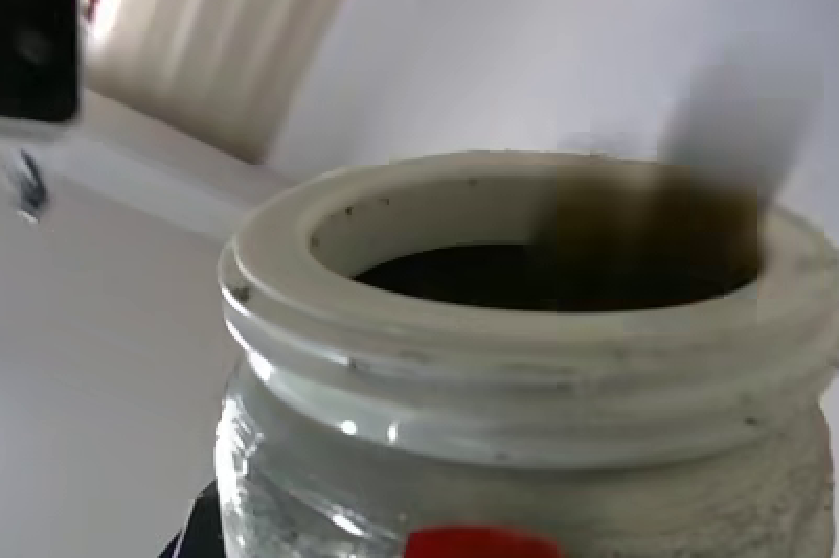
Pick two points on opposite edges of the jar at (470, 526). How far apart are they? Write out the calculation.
Actual size ~ 4.8 cm
Edges: (224, 526), (831, 526)
Apparent size = 831 - 224 = 607 px
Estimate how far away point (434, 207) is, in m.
0.074
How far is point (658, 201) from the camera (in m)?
0.071
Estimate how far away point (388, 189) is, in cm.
7.2
